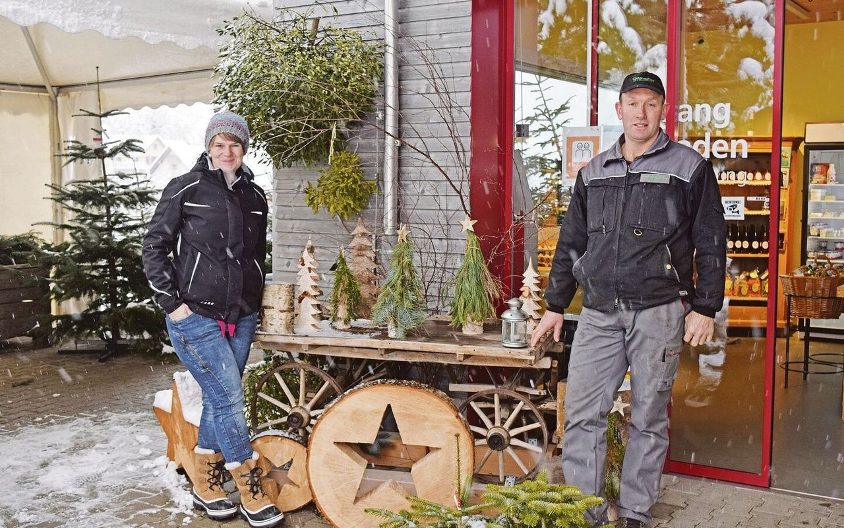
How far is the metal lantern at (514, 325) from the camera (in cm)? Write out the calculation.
Edges: (515, 297), (515, 348)
Actual size ≈ 27.5 cm
Size in the image = 348 - 297 = 51 px
Focal length ≈ 770 px
Distance from the camera = focal length × actual size / size in the image = 770 × 27.5 / 51 = 415.2 cm
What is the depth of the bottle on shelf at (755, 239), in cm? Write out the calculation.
Edges: (753, 224), (755, 253)
Actual size ≈ 16.9 cm
Size in the image = √((755 - 753)² + (253 - 224)²) = 29 px
Distance from the camera = focal length × actual size / size in the image = 770 × 16.9 / 29 = 448.7 cm
